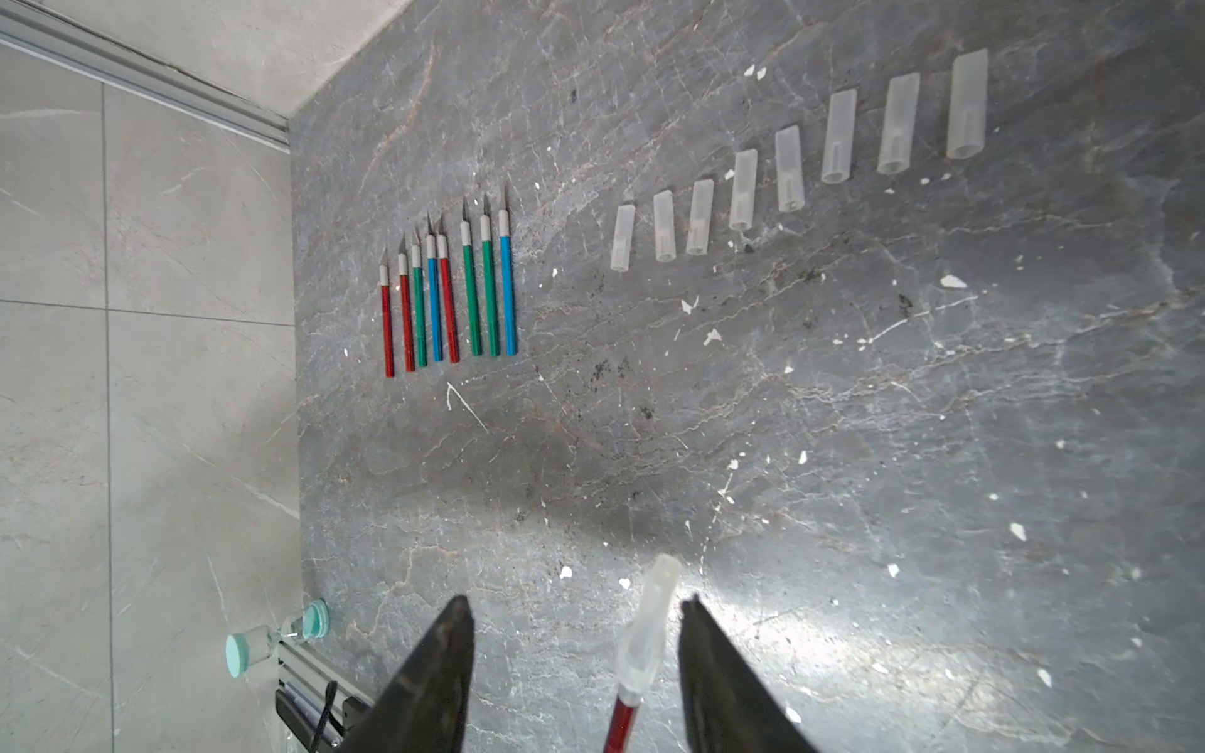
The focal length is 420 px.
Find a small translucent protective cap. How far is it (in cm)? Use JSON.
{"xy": [788, 155], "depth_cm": 22.8}
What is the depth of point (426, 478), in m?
0.426
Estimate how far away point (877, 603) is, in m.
0.212
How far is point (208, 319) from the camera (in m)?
0.595
